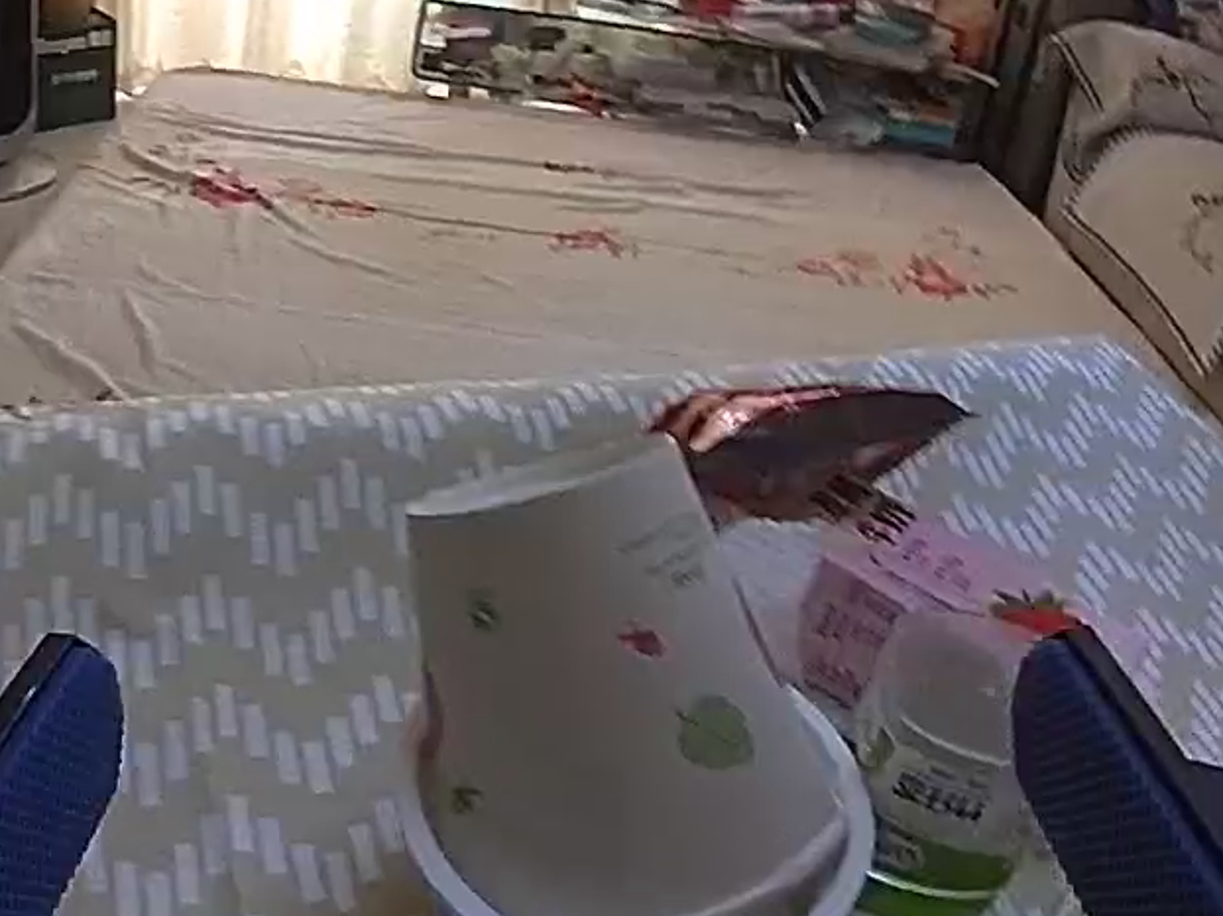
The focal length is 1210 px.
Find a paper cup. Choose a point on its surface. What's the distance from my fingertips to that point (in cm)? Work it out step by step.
Where the fingertips would meet: at (548, 649), depth ≈ 13.1 cm
Paper cup: at (622, 779), depth ≈ 19.6 cm
Ahead = object depth - fingertip depth = 19.6 - 13.1 = 6.5 cm
Right of the fingertips ≈ 1.2 cm
Down from the fingertips ≈ 4.1 cm
Total distance = √(ahead² + right² + down²) = √(6.5² + 1.2² + 4.1²) = 7.8 cm
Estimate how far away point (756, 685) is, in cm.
20.8
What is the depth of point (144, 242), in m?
1.649
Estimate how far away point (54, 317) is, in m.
1.429
